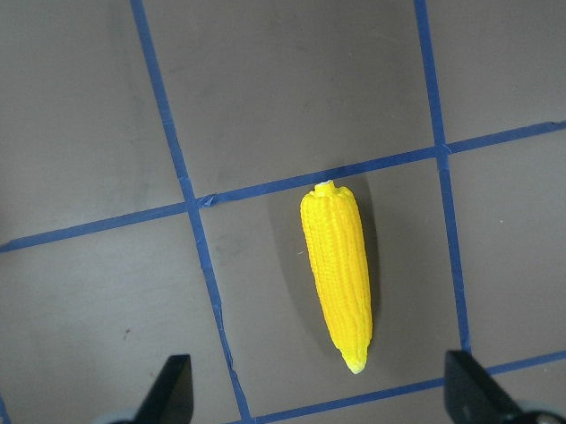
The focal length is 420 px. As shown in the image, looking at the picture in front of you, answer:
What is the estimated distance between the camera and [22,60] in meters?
0.35

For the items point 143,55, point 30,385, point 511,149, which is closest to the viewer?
point 143,55

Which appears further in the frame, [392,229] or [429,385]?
[429,385]

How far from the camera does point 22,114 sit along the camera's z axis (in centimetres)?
36.4

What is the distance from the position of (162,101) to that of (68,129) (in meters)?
0.09

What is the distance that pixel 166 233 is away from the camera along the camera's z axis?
39.0 centimetres

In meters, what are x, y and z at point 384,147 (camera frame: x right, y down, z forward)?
(0.092, -0.059, 0.378)

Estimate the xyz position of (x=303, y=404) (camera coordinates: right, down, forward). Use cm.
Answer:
(2.1, 20.1, 43.2)

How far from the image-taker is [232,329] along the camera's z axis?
16.23 inches

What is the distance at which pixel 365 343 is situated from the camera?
0.38 m

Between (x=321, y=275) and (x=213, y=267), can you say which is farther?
(x=213, y=267)

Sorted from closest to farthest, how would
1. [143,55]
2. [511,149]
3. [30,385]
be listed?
[143,55], [511,149], [30,385]

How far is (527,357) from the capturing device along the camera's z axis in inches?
16.89

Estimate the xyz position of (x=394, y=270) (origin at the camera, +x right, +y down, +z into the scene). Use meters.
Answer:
(0.108, 0.057, 0.404)

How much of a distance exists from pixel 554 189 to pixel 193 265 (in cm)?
35.0

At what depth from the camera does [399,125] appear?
375 mm

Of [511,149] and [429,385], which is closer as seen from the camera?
[511,149]

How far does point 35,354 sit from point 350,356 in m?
0.31

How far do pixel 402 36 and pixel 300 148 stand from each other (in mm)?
130

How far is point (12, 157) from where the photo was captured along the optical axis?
37.1 centimetres

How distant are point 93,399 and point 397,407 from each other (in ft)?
1.03

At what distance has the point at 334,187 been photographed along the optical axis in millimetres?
357

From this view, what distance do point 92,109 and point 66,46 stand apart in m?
0.06
